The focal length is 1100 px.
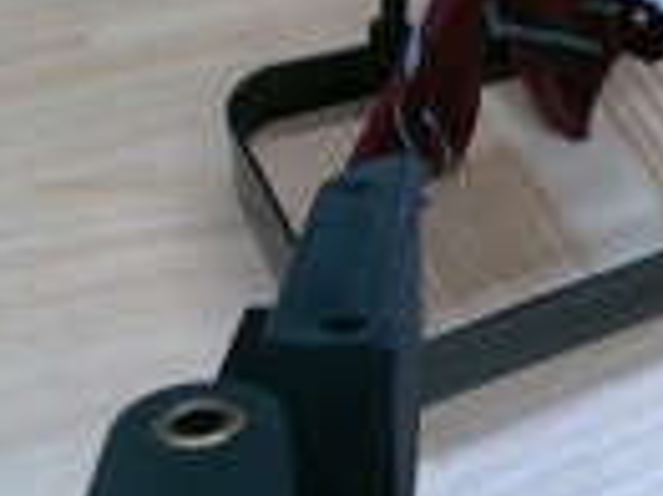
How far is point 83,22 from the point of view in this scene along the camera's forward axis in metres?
0.351

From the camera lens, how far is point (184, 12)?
35.5cm

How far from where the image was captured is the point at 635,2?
0.281 meters

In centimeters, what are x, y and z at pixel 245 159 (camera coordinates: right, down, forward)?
(-2.1, -2.2, 27.9)

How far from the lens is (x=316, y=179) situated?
300mm

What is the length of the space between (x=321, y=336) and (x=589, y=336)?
8.32 inches

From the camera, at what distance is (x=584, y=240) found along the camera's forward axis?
0.290m

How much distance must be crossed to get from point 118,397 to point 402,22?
125 millimetres

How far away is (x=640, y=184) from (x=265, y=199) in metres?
0.108

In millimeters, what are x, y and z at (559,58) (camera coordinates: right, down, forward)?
(65, -54, 306)

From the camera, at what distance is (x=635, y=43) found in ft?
0.985

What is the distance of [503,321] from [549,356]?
32 mm

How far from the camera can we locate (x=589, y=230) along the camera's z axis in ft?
0.960

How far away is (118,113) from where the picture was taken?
32.7 cm

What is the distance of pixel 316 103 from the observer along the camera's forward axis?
31.2 cm

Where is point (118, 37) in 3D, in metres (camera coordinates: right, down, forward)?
(-0.065, -0.066, 0.347)
